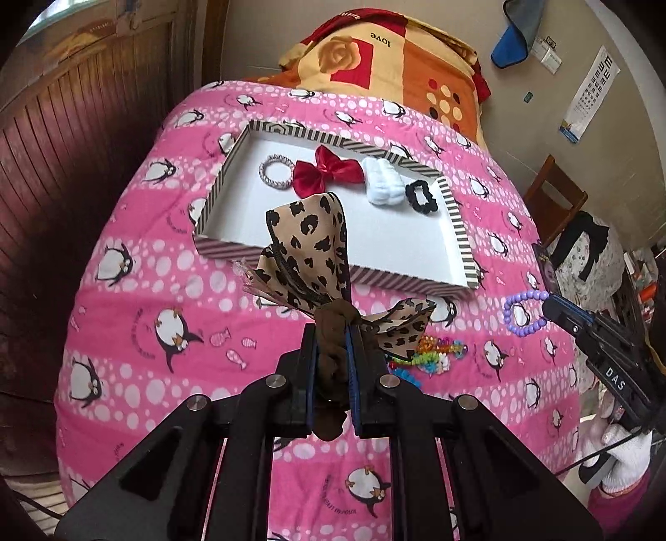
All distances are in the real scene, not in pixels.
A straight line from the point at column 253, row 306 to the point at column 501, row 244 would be 44.6 cm long.
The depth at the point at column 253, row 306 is 23.9 cm.
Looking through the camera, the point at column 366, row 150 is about 37.1 cm away.
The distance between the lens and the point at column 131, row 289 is 20.3 cm.
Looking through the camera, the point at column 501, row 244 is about 41.1 cm away.
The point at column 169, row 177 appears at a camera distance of 26.8 cm.
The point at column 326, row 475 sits 17.7 cm from the camera.
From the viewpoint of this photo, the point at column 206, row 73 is 50.9 cm away.
